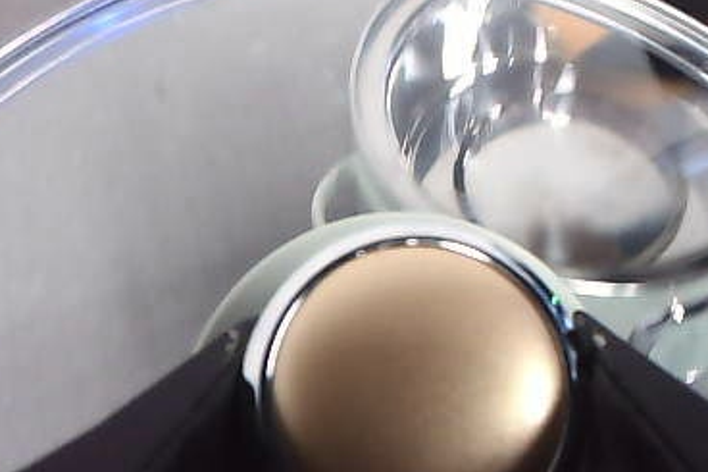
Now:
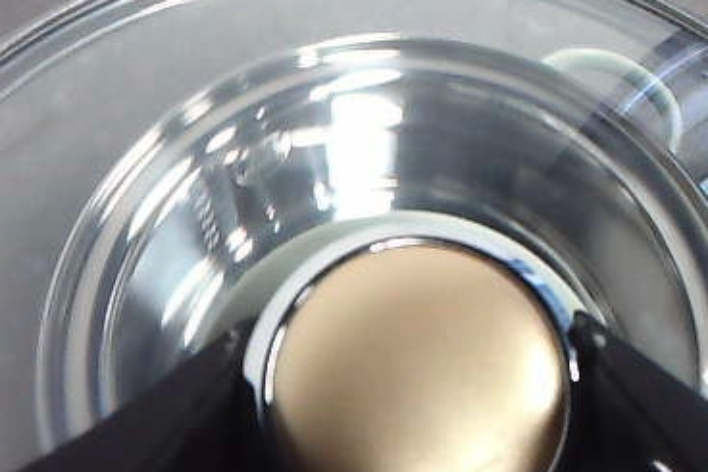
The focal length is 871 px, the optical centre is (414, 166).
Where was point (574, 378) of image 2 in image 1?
moved
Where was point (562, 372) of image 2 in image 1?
moved
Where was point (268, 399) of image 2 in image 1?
moved
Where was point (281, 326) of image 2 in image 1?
moved
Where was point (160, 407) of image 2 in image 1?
on the gripper
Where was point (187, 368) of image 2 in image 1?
on the gripper
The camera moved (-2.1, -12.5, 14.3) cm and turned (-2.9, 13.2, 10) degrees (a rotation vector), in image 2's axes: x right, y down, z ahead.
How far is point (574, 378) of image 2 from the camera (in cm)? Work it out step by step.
Same point in image 1: it moved, so can't triangulate
Estimated depth ≈ 11.3 cm
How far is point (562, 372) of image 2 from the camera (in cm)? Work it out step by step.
Same point in image 1: it moved, so can't triangulate
Estimated depth ≈ 11.0 cm
